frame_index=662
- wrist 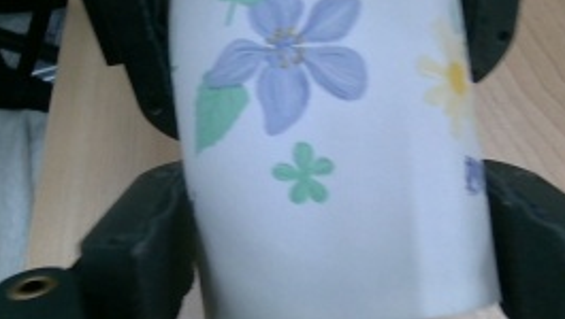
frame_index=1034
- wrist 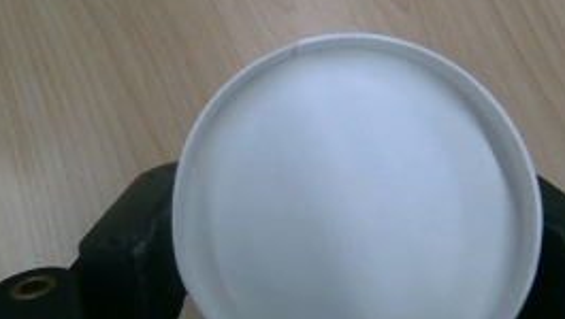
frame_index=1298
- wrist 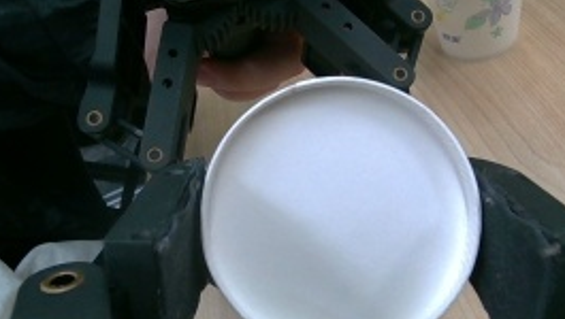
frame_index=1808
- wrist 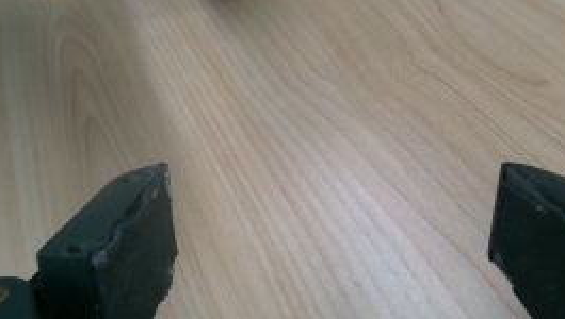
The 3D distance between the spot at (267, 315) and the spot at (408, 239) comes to 0.067 m.
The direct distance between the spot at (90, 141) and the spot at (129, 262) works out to 0.202 m.
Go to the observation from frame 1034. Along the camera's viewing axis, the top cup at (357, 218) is 0.077 m out.
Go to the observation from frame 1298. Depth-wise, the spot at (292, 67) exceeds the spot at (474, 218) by 0.127 m.
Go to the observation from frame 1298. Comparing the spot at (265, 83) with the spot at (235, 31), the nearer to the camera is the spot at (235, 31).
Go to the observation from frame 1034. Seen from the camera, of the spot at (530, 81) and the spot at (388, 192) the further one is the spot at (530, 81).
